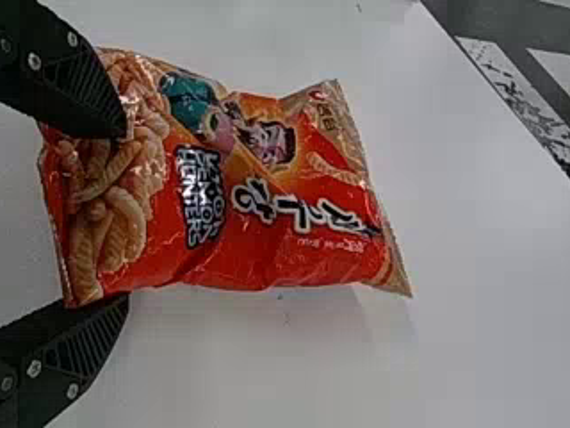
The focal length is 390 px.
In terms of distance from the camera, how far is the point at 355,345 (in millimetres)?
237

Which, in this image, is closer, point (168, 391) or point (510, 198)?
point (168, 391)

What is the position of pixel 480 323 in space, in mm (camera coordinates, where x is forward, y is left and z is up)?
(283, -138, -78)

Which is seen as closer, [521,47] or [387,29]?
[387,29]

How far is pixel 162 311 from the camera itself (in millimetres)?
205

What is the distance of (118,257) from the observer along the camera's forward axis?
0.15 m

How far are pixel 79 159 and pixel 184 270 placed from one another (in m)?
0.07

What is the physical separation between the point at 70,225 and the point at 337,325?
161 mm

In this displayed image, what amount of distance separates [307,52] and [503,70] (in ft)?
8.63

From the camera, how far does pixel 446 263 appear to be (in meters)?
0.30

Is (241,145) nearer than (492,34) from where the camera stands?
Yes

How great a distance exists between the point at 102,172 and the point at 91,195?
0.01 m

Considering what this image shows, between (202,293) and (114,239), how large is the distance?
0.255 ft

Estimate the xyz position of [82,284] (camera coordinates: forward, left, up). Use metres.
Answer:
(0.140, 0.076, -0.026)

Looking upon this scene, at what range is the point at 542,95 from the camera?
2.52 meters

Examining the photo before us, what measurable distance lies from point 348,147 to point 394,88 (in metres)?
0.21

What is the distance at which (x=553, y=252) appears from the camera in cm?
35.9

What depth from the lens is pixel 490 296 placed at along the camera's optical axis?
0.989 ft

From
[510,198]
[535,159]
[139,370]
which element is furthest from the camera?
[535,159]

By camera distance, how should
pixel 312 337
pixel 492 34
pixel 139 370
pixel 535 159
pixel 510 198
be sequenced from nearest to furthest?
1. pixel 139 370
2. pixel 312 337
3. pixel 510 198
4. pixel 535 159
5. pixel 492 34

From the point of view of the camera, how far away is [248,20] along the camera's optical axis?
396mm

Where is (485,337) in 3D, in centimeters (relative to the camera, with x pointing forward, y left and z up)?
(27.7, -13.8, -8.6)

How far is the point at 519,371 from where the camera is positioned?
0.890 ft
